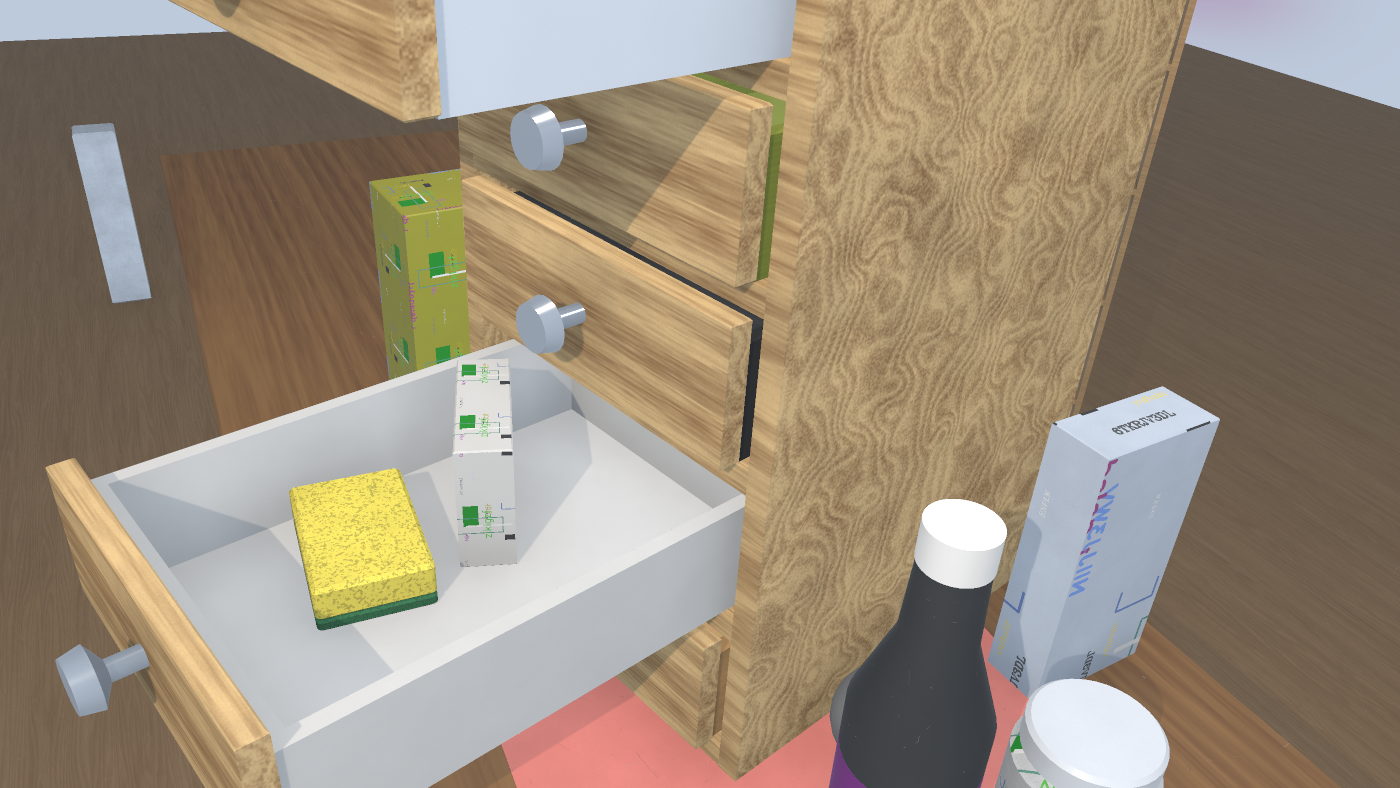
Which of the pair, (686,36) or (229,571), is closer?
(686,36)

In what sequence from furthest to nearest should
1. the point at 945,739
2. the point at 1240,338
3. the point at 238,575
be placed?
the point at 1240,338
the point at 238,575
the point at 945,739

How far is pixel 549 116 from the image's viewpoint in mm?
446

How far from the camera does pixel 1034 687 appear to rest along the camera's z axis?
2.035 ft

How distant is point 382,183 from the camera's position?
727 mm

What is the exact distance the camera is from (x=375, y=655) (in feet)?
1.589

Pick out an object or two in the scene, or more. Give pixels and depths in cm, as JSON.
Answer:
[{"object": "bottle", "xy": [929, 666], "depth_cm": 40.0}]

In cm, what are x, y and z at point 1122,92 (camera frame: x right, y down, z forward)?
(21.0, -15.0, 53.6)

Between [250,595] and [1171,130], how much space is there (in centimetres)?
424.4

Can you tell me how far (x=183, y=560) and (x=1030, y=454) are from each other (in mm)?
470

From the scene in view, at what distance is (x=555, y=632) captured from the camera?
0.444 meters

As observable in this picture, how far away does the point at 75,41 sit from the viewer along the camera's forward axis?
13.857 feet

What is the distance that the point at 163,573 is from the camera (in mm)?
438

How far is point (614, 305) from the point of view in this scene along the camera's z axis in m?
0.491

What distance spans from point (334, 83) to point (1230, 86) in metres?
5.195

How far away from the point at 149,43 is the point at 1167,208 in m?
3.821

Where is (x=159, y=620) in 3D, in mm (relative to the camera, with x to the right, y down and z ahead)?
(-199, 83, 398)

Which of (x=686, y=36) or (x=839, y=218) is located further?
(x=839, y=218)
